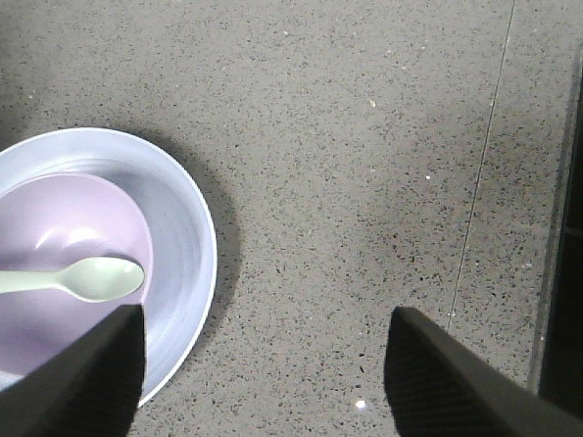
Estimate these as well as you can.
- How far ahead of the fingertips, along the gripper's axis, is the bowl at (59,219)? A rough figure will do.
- 25 cm
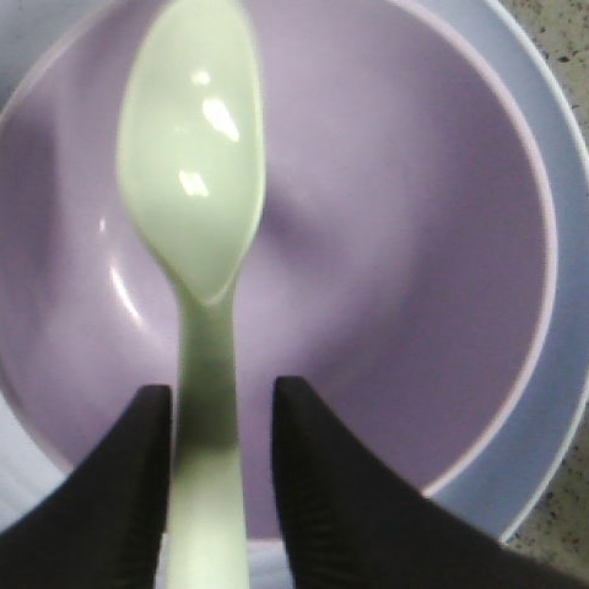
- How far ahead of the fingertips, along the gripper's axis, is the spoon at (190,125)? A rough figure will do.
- 3 cm
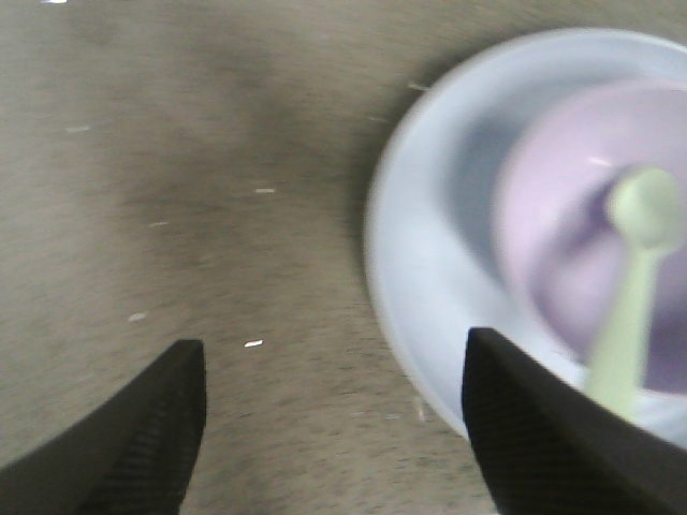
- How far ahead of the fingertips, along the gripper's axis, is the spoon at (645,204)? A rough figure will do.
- 16 cm
